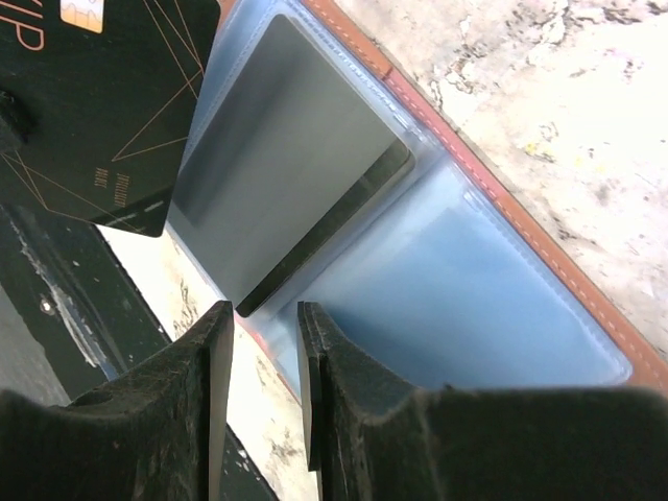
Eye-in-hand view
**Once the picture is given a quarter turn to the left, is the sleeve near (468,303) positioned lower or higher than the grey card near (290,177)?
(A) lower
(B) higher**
(B)

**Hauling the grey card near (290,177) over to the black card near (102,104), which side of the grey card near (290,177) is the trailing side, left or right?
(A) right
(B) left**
(A)

